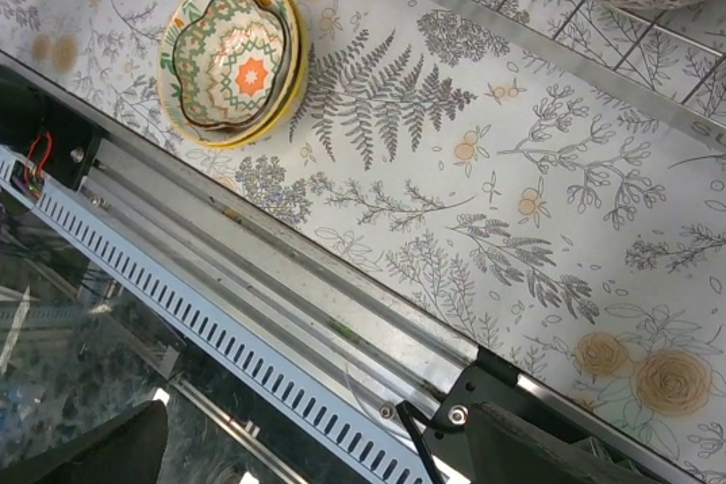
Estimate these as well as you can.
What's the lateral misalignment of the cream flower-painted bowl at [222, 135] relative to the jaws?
I'd say 6.8 cm left.
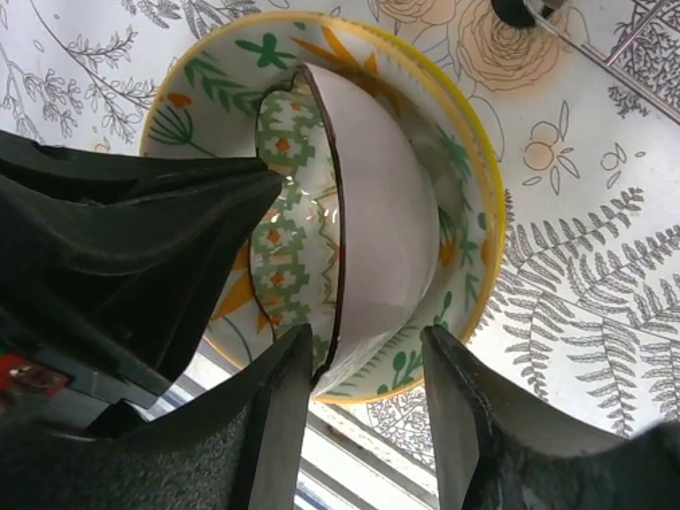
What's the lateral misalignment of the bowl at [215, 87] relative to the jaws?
I'd say 4.9 cm left.
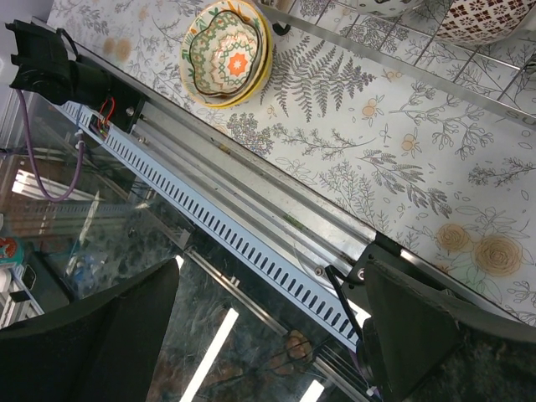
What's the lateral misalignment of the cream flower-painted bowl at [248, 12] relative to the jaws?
I'd say 2.6 cm left.
